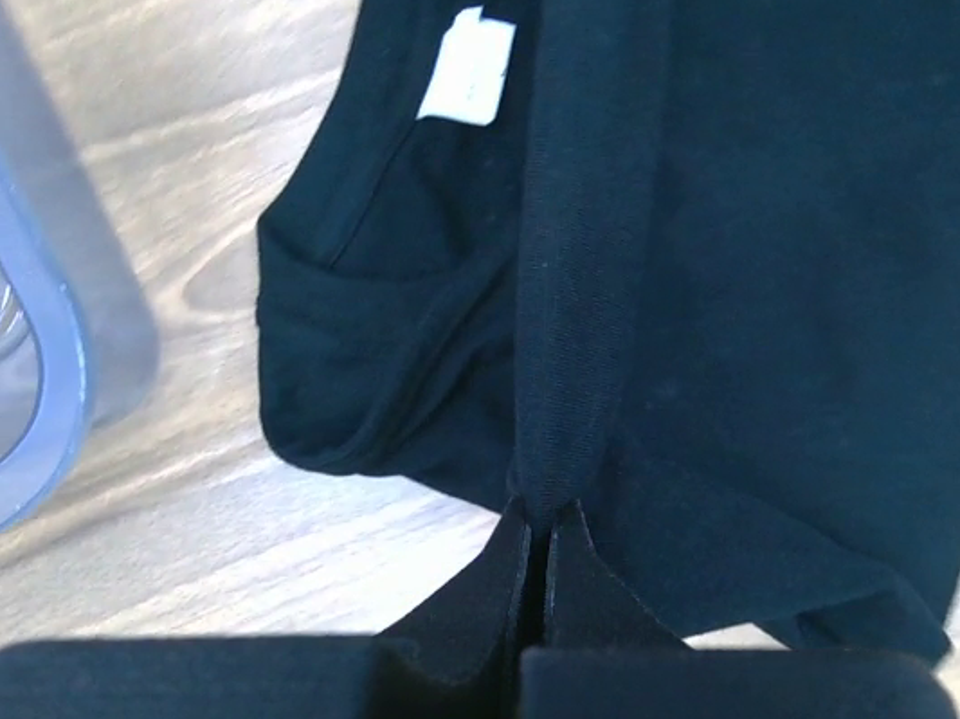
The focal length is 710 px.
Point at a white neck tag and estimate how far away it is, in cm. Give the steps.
Location: (467, 69)
Opposite edges: (437, 58), (504, 80)
Span in pixels = √((504 − 437)² + (80 − 58)²) = 71 px
Actual span ≈ 2.2 cm
Distance from the camera = focal length × actual span ÷ span in pixels = 710 × 2.2 ÷ 71 = 22.0 cm
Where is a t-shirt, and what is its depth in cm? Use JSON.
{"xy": [804, 292], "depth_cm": 23.9}
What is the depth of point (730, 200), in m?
0.234
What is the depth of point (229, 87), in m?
0.231
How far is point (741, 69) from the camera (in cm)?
22.8
